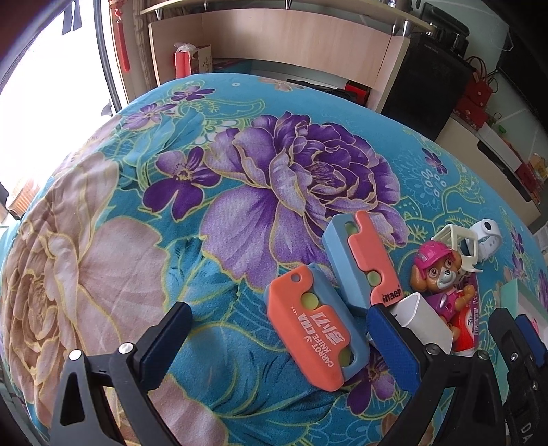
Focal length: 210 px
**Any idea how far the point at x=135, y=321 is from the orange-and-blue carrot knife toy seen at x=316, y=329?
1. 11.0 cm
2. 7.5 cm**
1

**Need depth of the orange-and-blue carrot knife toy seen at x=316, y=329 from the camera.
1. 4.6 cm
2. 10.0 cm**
2

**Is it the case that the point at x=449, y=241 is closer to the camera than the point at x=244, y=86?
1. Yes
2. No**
1

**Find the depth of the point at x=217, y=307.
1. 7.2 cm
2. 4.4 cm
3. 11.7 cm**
3

